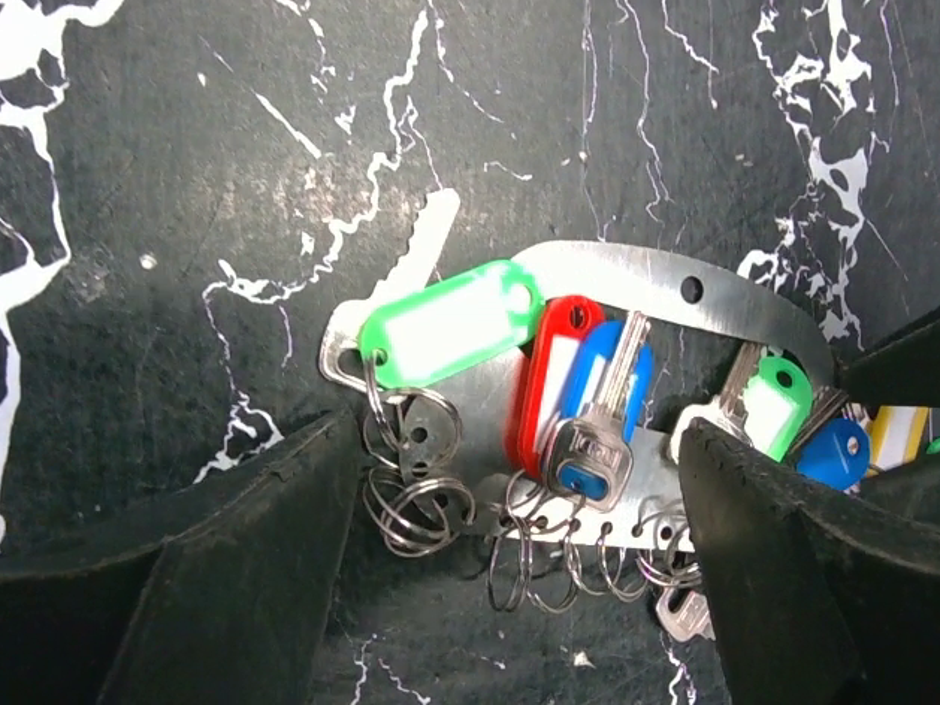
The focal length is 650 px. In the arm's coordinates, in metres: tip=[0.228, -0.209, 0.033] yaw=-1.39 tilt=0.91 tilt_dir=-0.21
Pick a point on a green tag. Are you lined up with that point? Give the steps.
Green tag: at (447, 327)
Where the gripper would land if lowered straight down: (489, 419)
Error right in the image ~ -0.013 m
Error up in the image ~ 0.024 m
Image right, in the arm's axes = (cos(yaw), sin(yaw)) = (cos(-1.39), sin(-1.39)) = (0.180, -0.984)
Image up, in the arm's axes = (-sin(yaw), cos(yaw)) = (0.984, 0.180)
Move = error right * image right + error up * image up = -0.013 * (0.180, -0.984) + 0.024 * (0.984, 0.180) = (0.021, 0.017) m
New position = tip + move = (0.228, -0.209) + (0.021, 0.017) = (0.249, -0.192) m
Distance to move = sqrt(0.021**2 + 0.017**2) = 0.027 m
Lined up (within 0.02 m)? 0.027 >= 0.02, so no
